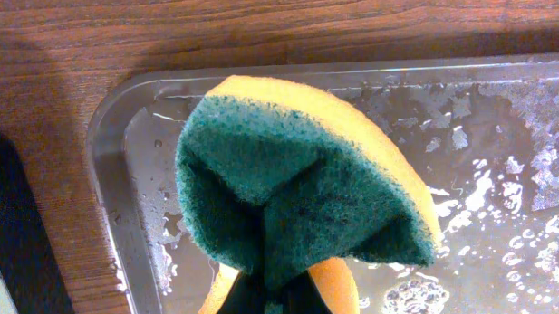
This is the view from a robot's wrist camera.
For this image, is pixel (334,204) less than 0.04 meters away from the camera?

no

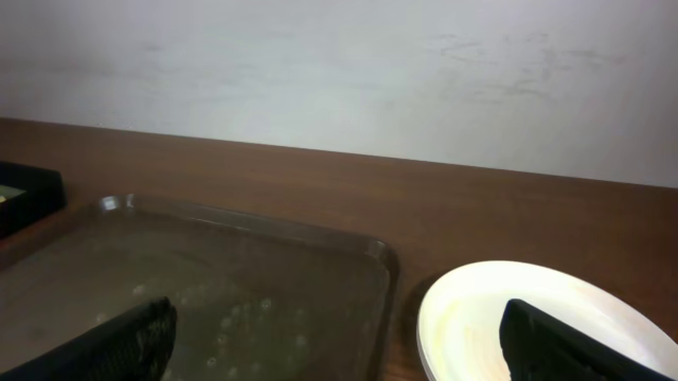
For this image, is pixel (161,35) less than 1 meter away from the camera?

yes

